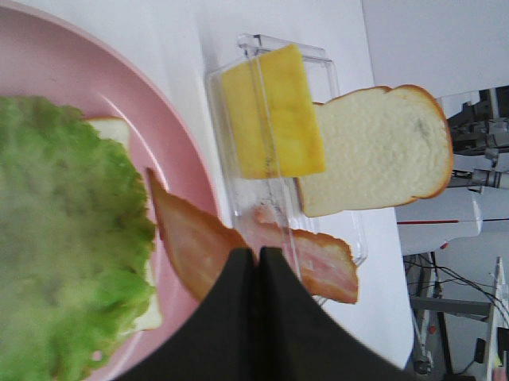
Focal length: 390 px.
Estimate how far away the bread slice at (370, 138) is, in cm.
33.1
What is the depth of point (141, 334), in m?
0.21
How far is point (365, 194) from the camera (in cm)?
34.3
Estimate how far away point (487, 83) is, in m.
0.56
